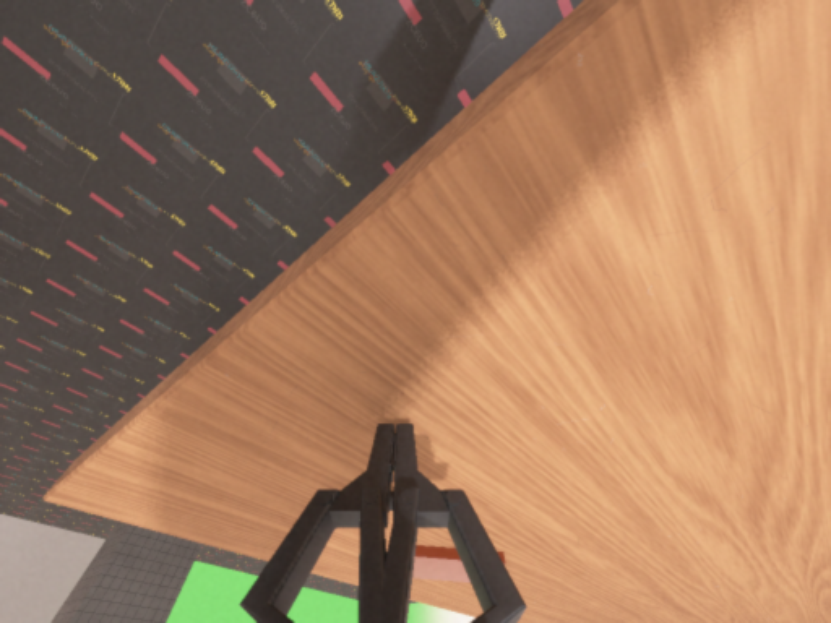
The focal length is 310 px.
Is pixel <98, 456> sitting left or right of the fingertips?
Left.
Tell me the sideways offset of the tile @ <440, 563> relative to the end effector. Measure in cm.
Right: 2.8 cm.
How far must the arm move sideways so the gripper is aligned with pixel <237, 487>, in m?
Left: 0.099 m.
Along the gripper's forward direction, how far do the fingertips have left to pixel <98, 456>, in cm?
Approx. 1.5 cm.
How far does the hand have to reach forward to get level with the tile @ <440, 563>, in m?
Approx. 0.017 m.
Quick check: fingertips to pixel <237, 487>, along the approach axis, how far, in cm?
Approx. 1.6 cm.
